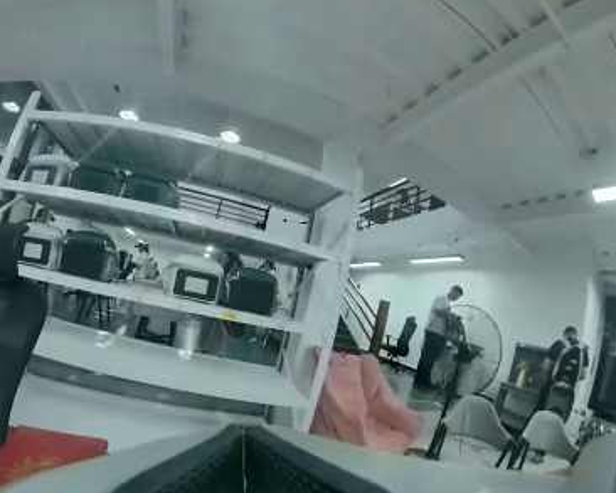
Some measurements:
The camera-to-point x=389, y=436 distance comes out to 1.4m.
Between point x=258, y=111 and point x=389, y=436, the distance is 2.7m.
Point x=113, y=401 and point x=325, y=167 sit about 2.5m from each other.
